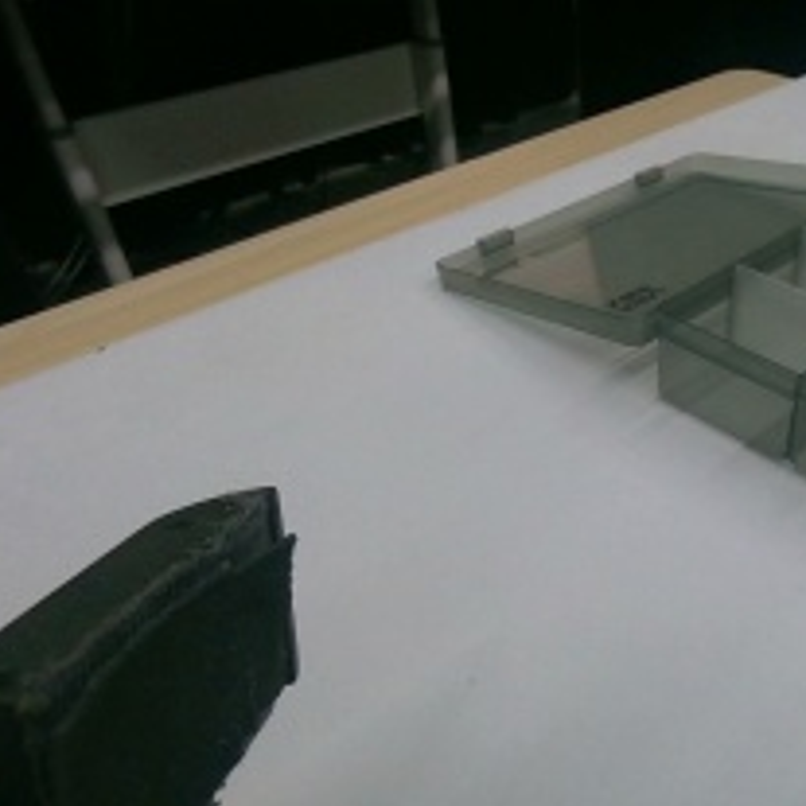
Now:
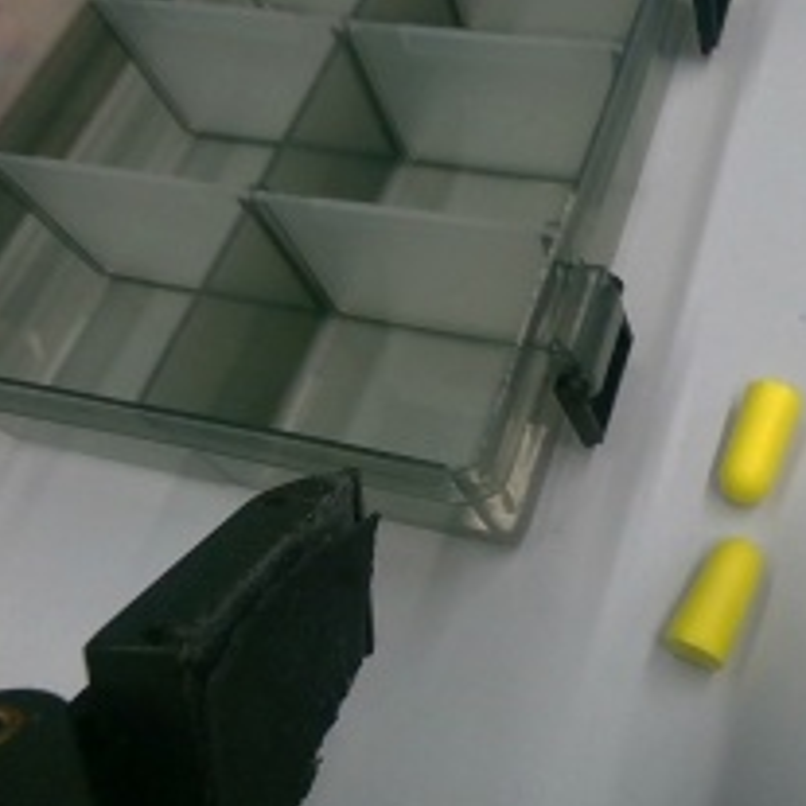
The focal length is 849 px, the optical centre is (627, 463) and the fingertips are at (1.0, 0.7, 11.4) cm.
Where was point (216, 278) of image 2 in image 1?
out of view
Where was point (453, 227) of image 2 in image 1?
out of view
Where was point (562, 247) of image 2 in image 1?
out of view
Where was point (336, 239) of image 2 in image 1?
out of view
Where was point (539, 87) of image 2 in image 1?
out of view
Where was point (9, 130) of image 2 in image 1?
[744, 261]
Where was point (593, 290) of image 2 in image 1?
out of view
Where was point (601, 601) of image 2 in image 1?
out of view
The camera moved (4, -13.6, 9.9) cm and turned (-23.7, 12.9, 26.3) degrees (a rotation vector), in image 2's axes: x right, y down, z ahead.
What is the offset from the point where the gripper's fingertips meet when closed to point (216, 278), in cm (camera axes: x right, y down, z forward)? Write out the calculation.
In image 1: out of view, so can't triangulate
Estimated depth ≈ 16.1 cm
Right of the camera = (x − centre x) × depth ÷ focal length = (216 − 627) × 16.1 ÷ 849 = -7.8 cm
Down from the camera = (y − centre y) × depth ÷ focal length = (278 − 463) × 16.1 ÷ 849 = -3.5 cm
From the fingertips = (right, down, depth) − fingertips = (-7.8, -3.5, 16.1) − (1.0, 0.7, 11.4) = (-8.8, -4.2, 4.7) cm
Between the fingers? no
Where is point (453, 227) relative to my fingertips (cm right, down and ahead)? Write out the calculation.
In image 1: out of view, so can't triangulate
Estimated depth ≈ 15.9 cm
Right of the camera = (x − centre x) × depth ÷ focal length = (453 − 627) × 15.9 ÷ 849 = -3.3 cm
Down from the camera = (y − centre y) × depth ÷ focal length = (227 − 463) × 15.9 ÷ 849 = -4.4 cm
From the fingertips = (right, down, depth) − fingertips = (-3.3, -4.4, 15.9) − (1.0, 0.7, 11.4) = (-4.3, -5.1, 4.5) cm
Between the fingers? no
